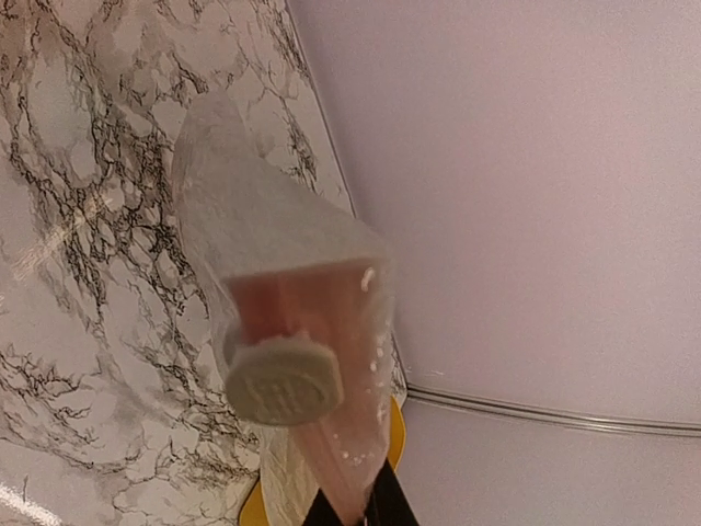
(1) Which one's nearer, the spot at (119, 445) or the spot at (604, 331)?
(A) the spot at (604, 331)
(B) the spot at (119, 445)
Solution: B
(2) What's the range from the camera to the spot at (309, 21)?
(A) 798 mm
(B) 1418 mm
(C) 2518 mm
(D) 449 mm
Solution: D
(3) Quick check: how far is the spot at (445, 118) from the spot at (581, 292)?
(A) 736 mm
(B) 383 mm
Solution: B
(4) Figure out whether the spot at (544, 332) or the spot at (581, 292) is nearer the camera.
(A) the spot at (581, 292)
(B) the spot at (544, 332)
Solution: A
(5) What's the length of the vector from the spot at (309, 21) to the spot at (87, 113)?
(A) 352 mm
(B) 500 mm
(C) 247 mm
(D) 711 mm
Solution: A
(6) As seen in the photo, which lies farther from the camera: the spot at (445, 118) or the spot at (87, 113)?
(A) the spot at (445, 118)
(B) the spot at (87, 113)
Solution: A
